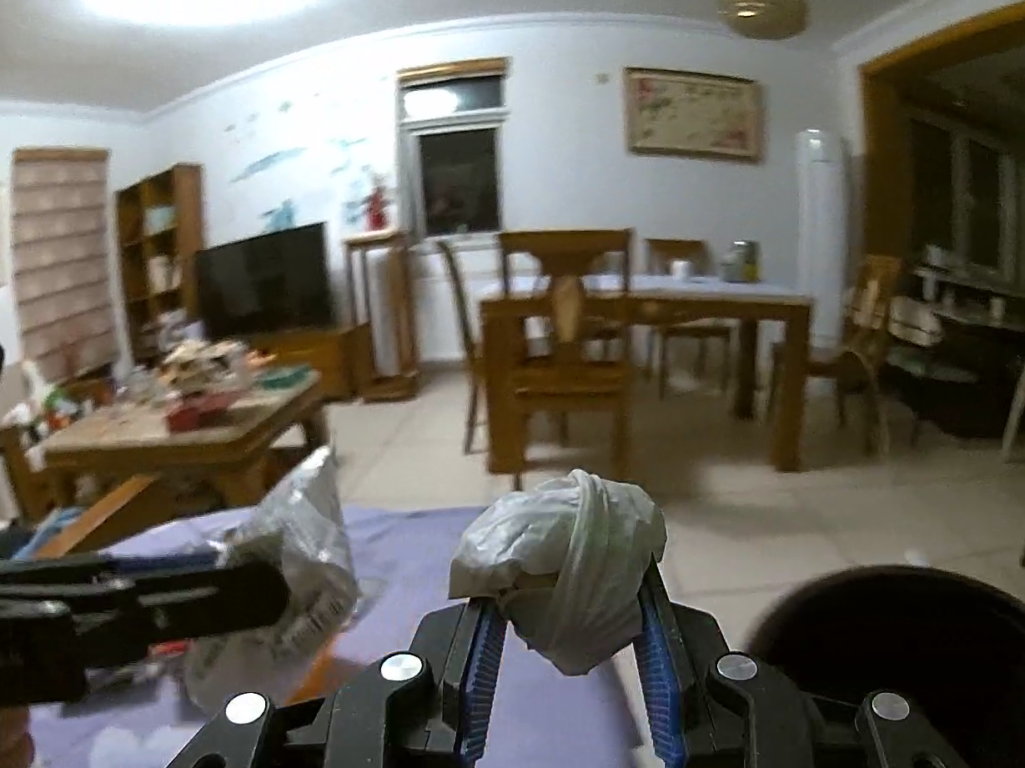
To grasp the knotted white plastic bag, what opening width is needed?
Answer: 4.3 cm
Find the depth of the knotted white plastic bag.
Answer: 11.4 cm
